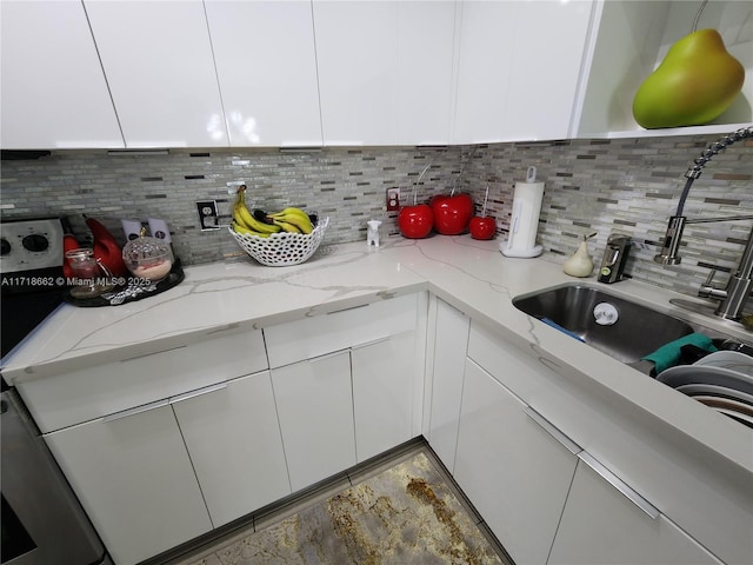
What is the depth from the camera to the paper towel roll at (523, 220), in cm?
127.1
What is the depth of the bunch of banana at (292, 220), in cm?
121.6
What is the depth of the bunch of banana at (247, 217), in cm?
119.1
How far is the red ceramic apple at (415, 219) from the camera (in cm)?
154.8
